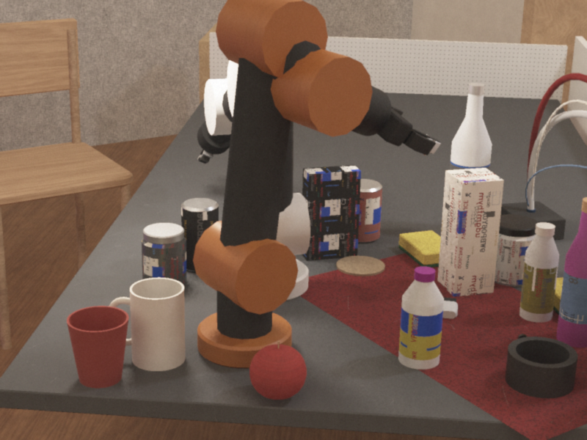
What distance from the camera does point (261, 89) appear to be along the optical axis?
1468 mm

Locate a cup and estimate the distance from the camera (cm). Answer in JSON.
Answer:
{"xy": [98, 345], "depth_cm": 146.8}

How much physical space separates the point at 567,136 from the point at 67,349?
65.59 inches

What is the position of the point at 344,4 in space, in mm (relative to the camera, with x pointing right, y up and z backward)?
(263, 1112, -5505)

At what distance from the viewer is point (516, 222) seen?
1865 millimetres

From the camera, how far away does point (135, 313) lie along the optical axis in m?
1.533

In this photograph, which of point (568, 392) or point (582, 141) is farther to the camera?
point (582, 141)

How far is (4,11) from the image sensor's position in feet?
15.041

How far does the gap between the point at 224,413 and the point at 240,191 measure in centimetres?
31.1

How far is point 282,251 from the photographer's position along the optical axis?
5.048 ft

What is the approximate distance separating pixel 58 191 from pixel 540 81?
1457 millimetres

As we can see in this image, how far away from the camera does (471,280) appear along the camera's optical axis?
5.976ft

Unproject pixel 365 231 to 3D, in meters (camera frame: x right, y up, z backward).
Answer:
(0.138, -0.022, -2.040)

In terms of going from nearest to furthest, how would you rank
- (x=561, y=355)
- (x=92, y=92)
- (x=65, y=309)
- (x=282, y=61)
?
(x=282, y=61) → (x=561, y=355) → (x=65, y=309) → (x=92, y=92)

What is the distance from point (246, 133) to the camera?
4.881 ft

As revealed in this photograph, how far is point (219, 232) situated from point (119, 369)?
247mm

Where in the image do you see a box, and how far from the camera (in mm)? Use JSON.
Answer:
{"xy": [332, 210], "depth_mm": 1943}

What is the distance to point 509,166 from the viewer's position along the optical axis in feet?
8.373

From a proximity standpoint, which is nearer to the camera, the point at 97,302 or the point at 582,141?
the point at 97,302
